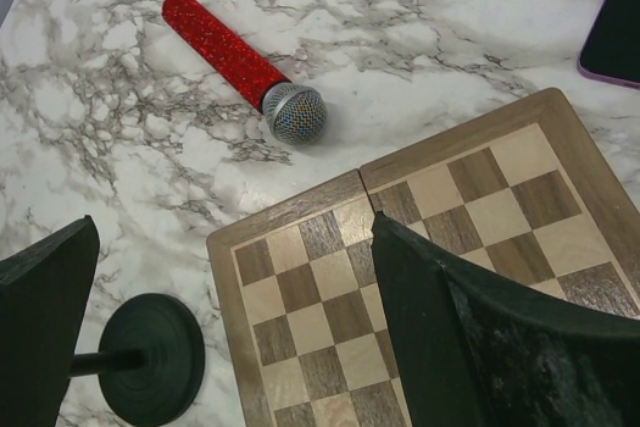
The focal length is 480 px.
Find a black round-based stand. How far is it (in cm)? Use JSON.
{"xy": [148, 362], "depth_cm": 40.8}
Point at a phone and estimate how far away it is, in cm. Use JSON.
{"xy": [608, 59], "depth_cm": 32.0}
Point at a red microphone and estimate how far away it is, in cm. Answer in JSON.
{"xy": [294, 107], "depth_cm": 37.7}
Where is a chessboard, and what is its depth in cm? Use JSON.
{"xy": [513, 189], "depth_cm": 30.9}
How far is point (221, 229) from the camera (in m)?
0.407
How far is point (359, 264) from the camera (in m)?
0.343
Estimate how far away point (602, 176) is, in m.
0.289
